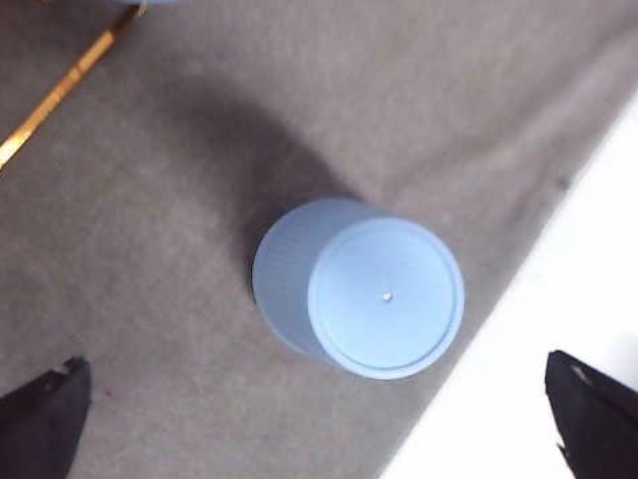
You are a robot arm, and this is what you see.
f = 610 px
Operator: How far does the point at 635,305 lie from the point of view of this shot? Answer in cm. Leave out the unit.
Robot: 37.0
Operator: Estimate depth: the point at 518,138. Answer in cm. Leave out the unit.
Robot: 36.1
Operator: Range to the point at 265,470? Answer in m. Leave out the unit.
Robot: 0.334
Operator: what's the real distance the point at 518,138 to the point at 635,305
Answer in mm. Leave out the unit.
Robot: 123
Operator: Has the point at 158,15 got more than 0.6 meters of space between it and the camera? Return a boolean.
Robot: false
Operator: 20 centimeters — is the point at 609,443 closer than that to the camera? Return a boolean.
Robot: true
